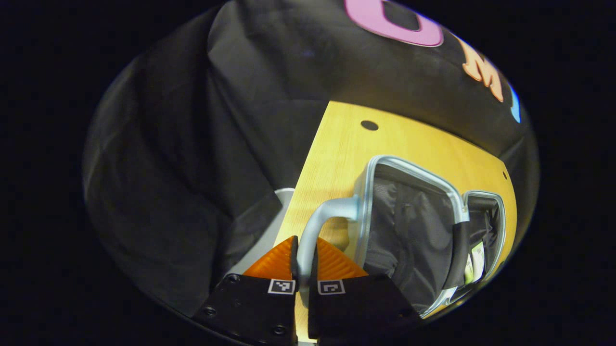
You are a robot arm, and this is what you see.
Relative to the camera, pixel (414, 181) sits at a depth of 19 centimetres.
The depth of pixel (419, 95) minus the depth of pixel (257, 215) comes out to -51 centimetres.
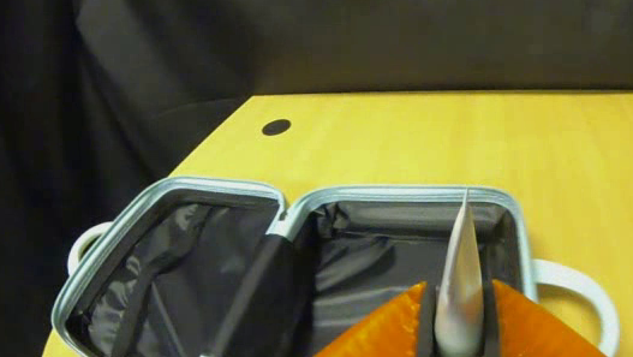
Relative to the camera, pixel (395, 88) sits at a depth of 70 centimetres.
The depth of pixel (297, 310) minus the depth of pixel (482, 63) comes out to -26 centimetres.
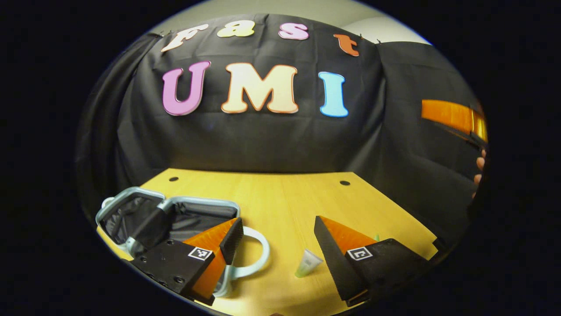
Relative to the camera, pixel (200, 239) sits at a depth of 8 centimetres.
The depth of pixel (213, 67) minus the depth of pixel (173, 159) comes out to -18 centimetres.
